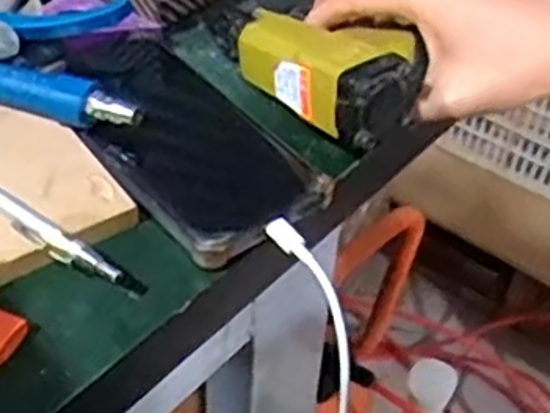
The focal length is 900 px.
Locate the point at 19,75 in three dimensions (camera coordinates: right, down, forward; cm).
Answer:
(-12.8, -6.6, 44.9)

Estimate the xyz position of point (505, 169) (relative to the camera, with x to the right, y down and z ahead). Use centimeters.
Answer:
(36.3, -5.8, 140.3)

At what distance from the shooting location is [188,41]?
1.755 ft

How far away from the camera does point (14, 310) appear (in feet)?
1.23

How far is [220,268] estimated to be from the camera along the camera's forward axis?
403 mm

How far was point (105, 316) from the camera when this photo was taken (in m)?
0.38

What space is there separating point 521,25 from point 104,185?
21.4 cm

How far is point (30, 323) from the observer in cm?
37.1

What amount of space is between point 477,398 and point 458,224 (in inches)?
11.18

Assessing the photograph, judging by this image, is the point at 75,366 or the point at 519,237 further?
the point at 519,237

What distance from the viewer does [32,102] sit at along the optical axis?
0.45 metres

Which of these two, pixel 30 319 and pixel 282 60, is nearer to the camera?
pixel 30 319

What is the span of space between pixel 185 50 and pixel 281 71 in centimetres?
9.7

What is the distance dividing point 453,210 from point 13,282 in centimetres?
111.6

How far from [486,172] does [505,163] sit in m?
0.03

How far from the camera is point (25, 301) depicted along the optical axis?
381 mm

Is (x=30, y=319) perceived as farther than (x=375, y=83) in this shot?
No

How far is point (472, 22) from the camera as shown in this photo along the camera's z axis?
0.43m

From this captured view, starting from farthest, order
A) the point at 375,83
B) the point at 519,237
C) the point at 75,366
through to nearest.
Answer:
1. the point at 519,237
2. the point at 375,83
3. the point at 75,366

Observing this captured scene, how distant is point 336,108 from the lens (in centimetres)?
42.6

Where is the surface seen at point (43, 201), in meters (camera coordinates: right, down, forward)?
(-0.107, -0.003, 0.416)

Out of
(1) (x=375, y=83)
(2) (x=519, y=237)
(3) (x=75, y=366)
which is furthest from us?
(2) (x=519, y=237)
